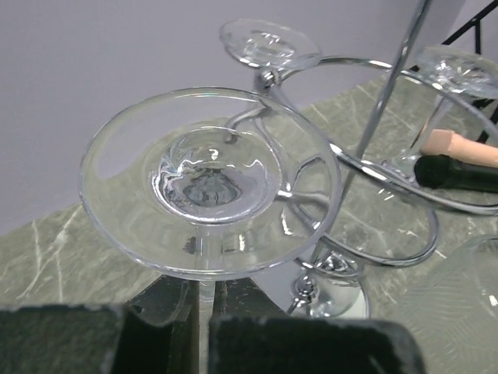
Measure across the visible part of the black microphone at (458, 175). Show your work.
Real span ≈ 4.0 cm
Edge pixels: (458, 188), (460, 161)
Span in pixels = √((460 − 458)² + (188 − 161)²) = 27 px
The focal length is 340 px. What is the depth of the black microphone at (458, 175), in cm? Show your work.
Distance from the camera = focal length × real span ÷ span in pixels = 340 × 4.0 ÷ 27 = 50.4 cm
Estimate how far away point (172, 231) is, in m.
0.117
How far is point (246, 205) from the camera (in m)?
0.128
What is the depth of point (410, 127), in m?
0.625
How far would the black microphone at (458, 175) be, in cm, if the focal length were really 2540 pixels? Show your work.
Distance from the camera = focal length × real span ÷ span in pixels = 2540 × 4.0 ÷ 27 = 376.3 cm
